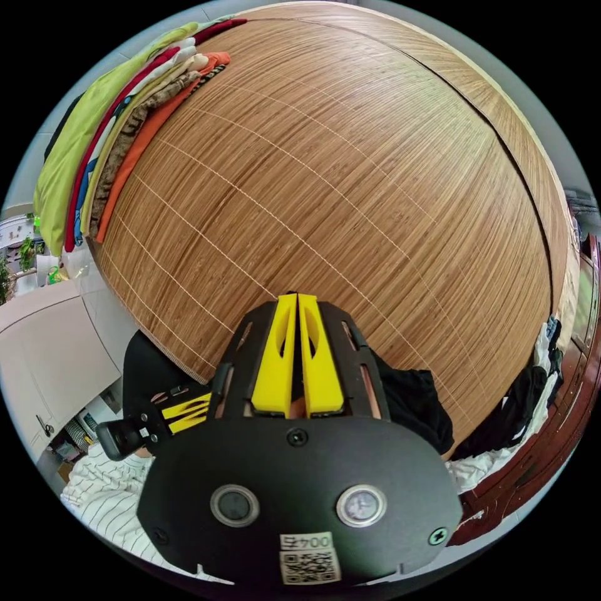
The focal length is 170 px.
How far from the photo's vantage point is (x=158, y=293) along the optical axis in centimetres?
19.8

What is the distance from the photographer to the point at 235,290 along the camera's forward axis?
0.193 meters

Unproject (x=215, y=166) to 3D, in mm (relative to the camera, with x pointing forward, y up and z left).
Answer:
(158, 169, 105)

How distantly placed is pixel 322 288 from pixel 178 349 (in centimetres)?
22.4

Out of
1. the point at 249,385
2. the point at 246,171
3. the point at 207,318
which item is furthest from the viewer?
the point at 207,318

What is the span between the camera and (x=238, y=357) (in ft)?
0.246

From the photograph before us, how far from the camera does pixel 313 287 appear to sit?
18.8 centimetres

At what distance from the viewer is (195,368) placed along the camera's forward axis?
222 mm

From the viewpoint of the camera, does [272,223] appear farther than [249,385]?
Yes

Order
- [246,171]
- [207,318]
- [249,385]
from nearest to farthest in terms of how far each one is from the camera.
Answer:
[249,385]
[246,171]
[207,318]

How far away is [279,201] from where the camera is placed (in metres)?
0.168

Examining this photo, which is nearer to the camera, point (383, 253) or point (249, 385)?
point (249, 385)

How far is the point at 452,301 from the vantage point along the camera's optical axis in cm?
18.3

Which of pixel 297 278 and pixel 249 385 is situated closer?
pixel 249 385

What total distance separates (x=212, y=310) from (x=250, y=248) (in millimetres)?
90

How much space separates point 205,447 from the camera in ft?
0.126

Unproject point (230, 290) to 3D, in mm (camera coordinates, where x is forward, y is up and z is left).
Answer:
(193, 16, 83)

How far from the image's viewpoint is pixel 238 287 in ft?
0.629

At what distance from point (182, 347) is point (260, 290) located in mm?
152

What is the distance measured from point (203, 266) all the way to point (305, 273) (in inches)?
4.84

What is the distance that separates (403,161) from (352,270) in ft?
0.510

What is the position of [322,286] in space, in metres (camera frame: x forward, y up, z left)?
(0.187, 0.020, -0.022)

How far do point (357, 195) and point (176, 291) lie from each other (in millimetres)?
251
